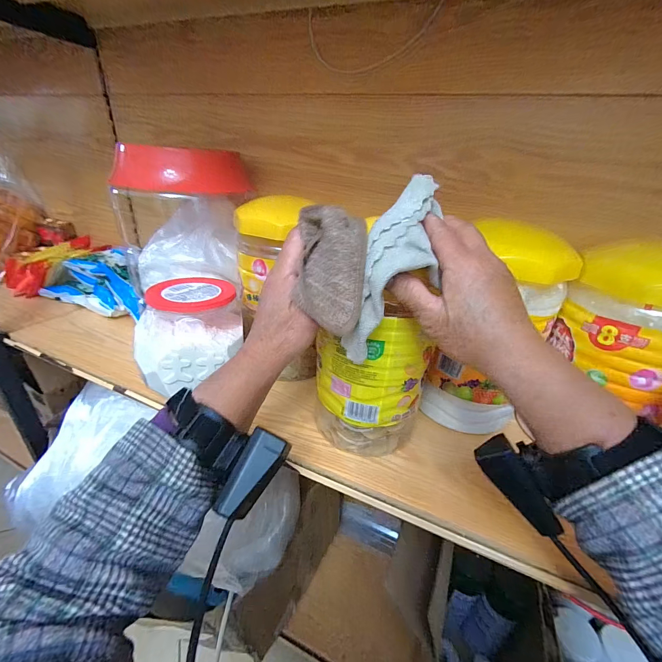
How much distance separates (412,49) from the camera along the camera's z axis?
400 mm

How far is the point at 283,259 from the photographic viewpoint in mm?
296

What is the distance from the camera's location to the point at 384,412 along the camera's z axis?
1.137 ft

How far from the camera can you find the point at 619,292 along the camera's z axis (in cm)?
30.6

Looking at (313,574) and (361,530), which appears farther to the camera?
(361,530)

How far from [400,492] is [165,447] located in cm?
24.3

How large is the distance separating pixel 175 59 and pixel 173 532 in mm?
681

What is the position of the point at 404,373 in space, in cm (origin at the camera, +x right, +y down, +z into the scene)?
(7.4, 4.3, 32.5)

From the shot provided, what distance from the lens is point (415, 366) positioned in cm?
33.0

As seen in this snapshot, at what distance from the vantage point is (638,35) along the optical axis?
0.327 metres

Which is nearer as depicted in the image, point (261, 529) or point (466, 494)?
point (466, 494)

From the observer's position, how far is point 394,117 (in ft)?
1.444

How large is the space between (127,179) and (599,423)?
0.565 metres

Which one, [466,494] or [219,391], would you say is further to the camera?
[466,494]

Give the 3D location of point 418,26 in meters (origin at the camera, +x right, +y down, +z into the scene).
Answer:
(0.105, -0.367, 0.387)

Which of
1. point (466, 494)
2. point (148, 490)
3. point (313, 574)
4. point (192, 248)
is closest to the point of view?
point (148, 490)

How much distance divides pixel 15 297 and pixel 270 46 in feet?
2.498

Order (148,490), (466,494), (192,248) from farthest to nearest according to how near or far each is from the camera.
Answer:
(192,248)
(466,494)
(148,490)

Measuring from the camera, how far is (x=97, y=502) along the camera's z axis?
8.30 inches

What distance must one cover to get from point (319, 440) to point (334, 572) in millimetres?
465

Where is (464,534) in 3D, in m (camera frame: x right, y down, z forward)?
(0.130, 0.197, 0.312)

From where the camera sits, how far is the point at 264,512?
424 mm

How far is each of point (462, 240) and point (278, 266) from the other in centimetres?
16.4
